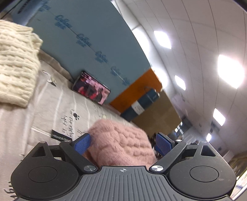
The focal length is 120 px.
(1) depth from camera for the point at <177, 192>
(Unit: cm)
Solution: Estimated at 4.1 cm.
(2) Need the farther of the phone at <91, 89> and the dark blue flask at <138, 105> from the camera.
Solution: I think the dark blue flask.
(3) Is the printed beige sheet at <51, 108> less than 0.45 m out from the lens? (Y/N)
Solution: Y
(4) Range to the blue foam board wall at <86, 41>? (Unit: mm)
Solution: Depth: 279 mm.
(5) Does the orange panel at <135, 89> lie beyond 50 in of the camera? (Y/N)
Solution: N
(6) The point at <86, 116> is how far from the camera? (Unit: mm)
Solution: 283 mm, roughly.
